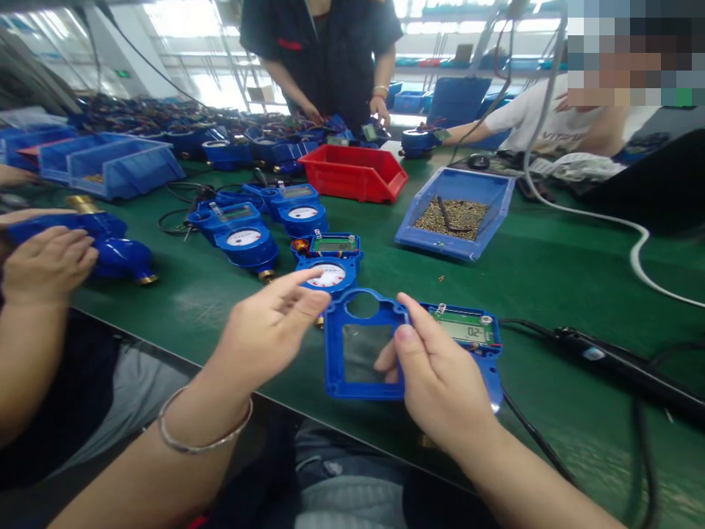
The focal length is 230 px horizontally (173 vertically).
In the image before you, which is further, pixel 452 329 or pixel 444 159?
pixel 444 159

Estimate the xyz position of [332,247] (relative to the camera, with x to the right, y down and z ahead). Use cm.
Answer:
(-3.1, -3.5, 35.4)

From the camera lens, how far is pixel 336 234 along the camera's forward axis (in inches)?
14.16

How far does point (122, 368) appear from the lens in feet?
1.47

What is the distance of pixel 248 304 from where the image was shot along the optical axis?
0.17 meters

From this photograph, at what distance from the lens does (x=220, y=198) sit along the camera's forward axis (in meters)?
0.55

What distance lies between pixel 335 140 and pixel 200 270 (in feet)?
2.12

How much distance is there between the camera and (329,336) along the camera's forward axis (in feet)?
0.62

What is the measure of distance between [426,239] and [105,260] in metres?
0.56

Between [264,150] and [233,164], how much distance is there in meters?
0.14

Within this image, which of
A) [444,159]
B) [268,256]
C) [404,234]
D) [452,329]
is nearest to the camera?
[452,329]

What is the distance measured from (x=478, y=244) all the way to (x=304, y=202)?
13.33 inches

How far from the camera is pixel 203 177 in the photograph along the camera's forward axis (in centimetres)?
89.5

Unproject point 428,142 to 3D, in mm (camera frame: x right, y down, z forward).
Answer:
(274, -585, 849)

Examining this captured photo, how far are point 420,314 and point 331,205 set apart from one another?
1.795 feet

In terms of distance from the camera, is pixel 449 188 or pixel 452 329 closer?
pixel 452 329

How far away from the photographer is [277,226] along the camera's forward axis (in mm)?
498

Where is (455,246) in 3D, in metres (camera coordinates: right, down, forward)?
(0.190, -0.043, 0.433)

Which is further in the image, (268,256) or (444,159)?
(444,159)

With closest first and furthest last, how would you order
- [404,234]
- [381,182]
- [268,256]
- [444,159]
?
1. [268,256]
2. [404,234]
3. [381,182]
4. [444,159]

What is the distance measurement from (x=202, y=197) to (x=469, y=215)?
2.180 ft

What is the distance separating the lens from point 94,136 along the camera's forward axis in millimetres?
766

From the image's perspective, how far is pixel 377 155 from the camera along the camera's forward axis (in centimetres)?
64.1
